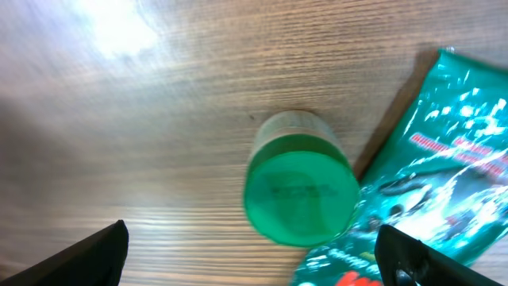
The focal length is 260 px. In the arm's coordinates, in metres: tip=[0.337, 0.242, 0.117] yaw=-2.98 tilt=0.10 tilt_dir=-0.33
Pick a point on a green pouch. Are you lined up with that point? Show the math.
Green pouch: pixel (434, 182)
Going straight down, the gripper lands at: (259, 177)
Gap right in the picture ~ 0.135 m
Gap up in the picture ~ -0.036 m
Picture right, in the arm's axes = (cos(yaw), sin(yaw)) = (cos(-2.98), sin(-2.98)) = (-0.987, -0.161)
Picture up, in the arm's axes = (-sin(yaw), cos(yaw)) = (0.161, -0.987)
Move = gap right * picture right + gap up * picture up = 0.135 * (-0.987, -0.161) + (-0.036) * (0.161, -0.987) = (-0.139, 0.014) m
Goal = tip + move = (0.337, 0.242) + (-0.139, 0.014) = (0.198, 0.256) m
Length of the move = sqrt((-0.139)**2 + 0.014**2) = 0.140 m
Lined up (within 0.02 m)? 0.140 >= 0.02, so no
